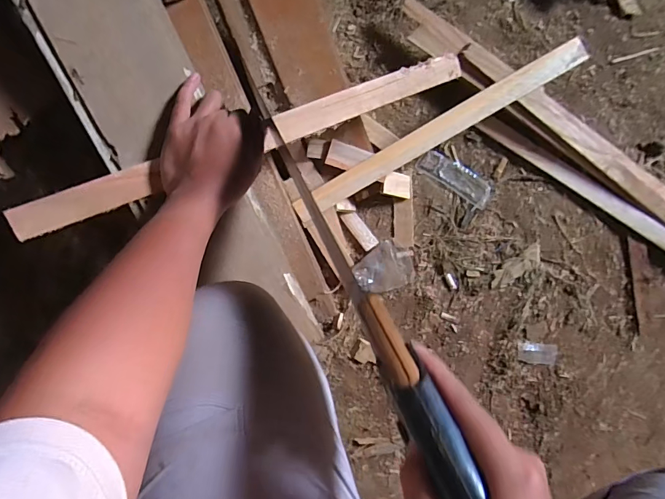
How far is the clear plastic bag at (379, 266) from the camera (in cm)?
66.5
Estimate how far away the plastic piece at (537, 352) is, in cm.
68.2
